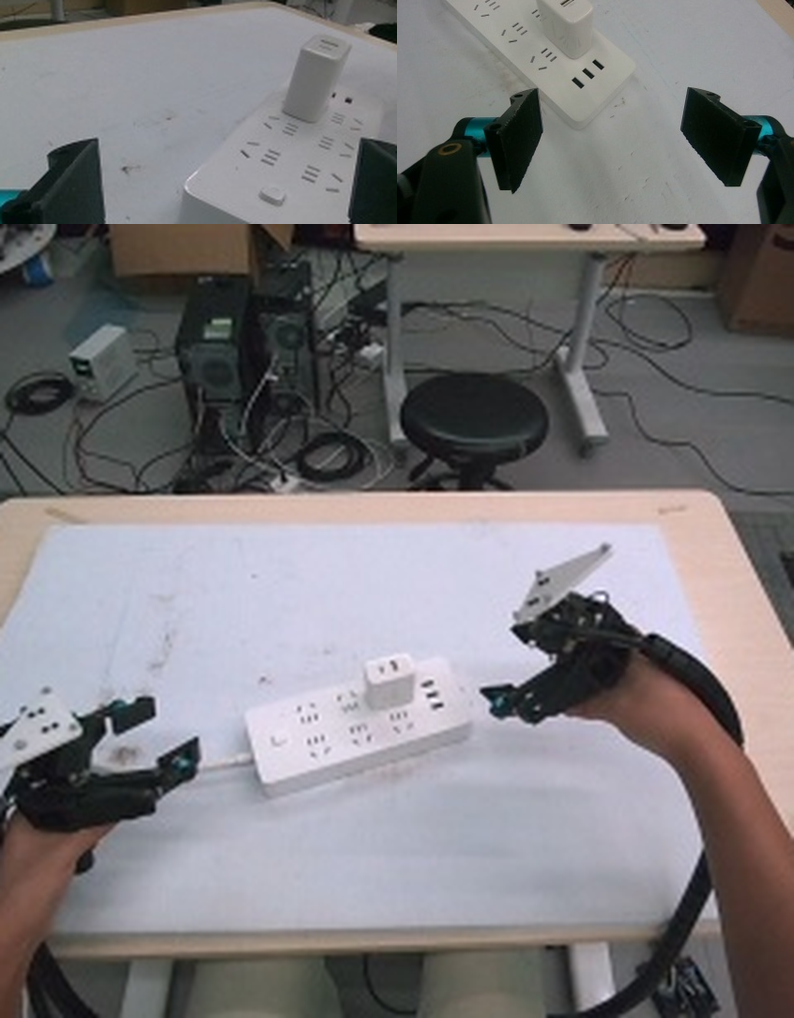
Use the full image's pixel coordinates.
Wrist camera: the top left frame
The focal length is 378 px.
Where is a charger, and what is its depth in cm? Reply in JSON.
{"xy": [316, 79], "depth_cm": 25.7}
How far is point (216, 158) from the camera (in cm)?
21.9
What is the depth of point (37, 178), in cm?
23.1
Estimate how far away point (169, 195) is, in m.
0.235
